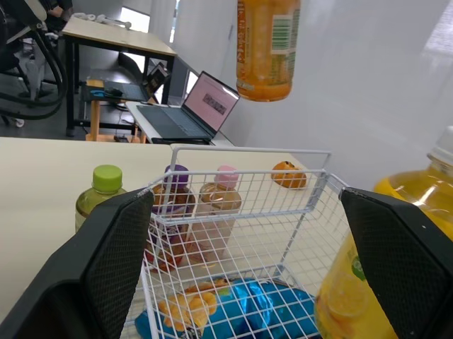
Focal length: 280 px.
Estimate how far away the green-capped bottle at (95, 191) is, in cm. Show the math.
Real span ~ 6.4 cm
Edges: (75, 208), (121, 171)
Span in the image = sqrt((121 - 75)**2 + (208 - 171)**2) = 59 px
Depth = focal length * real span / span in the image = 280 * 6.4 / 59 = 30.4 cm
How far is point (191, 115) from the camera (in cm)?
132.5
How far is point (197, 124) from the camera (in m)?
1.261
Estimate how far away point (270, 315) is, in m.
0.272
